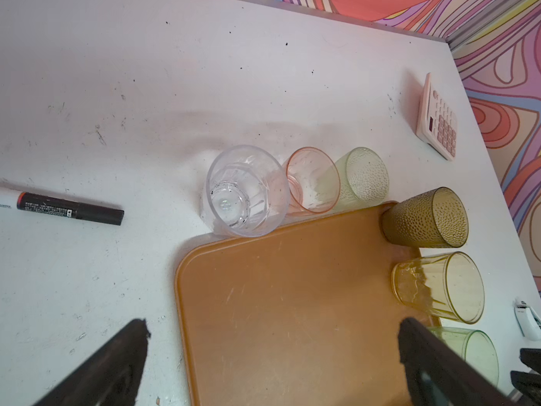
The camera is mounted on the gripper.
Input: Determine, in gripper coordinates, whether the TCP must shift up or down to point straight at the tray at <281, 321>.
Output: Shift down.
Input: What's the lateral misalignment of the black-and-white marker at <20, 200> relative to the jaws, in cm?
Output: Just about 21.9 cm to the left.
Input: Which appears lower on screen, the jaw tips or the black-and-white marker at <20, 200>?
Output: In the photo, the jaw tips appear lower than the black-and-white marker at <20, 200>.
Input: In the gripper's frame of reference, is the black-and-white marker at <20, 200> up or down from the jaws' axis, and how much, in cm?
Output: Shift 2.4 cm down.
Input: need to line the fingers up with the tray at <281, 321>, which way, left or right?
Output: Right, I think.
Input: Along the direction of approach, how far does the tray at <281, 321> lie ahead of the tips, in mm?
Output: Approx. 152 mm.
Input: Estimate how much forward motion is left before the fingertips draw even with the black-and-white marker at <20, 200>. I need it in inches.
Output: Estimated 5.5 in.
